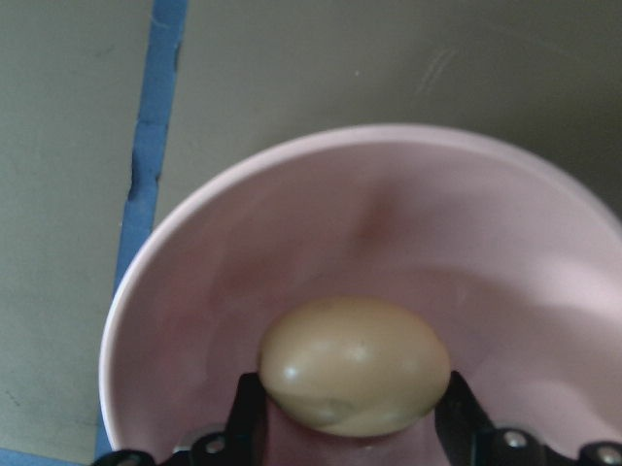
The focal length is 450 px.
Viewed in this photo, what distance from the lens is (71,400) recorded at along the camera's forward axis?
0.175 meters

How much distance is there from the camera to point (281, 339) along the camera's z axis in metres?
0.135

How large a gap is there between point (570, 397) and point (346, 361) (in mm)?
65

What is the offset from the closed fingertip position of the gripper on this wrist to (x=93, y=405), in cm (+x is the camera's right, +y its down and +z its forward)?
(-9.8, 0.9, 1.5)

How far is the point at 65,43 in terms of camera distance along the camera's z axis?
13.7 centimetres

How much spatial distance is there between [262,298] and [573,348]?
92mm

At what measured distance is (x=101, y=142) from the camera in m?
0.145

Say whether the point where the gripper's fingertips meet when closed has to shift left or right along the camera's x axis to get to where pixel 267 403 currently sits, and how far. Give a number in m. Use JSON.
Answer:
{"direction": "left", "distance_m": 0.027}

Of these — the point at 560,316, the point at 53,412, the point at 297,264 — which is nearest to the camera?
the point at 560,316

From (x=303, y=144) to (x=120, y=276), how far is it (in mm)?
102

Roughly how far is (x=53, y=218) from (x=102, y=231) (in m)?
0.017

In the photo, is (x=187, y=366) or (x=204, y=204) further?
(x=187, y=366)

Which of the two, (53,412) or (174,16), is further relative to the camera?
(53,412)

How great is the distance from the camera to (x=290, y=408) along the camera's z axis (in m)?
0.133

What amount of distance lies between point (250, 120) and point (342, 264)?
0.054 metres

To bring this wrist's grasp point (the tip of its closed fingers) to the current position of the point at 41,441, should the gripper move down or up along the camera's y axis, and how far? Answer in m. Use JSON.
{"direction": "down", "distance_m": 0.026}

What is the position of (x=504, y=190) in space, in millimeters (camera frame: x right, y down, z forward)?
(42, -9, 101)

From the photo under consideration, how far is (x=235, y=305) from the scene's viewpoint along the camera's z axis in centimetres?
14.2

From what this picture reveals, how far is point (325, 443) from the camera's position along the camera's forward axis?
15.2 centimetres

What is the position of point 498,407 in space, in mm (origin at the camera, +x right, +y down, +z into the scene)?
(60, 57, 147)

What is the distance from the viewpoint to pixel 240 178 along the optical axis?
0.090 metres

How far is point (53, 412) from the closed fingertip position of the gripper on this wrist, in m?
0.117

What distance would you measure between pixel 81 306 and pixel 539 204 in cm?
15.2

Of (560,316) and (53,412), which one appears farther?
(53,412)

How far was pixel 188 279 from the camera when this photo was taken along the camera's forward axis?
0.381 feet

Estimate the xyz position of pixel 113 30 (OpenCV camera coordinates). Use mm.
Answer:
(-61, -61, 136)

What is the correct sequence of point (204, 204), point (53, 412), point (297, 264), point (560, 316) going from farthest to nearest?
point (53, 412) → point (297, 264) → point (560, 316) → point (204, 204)
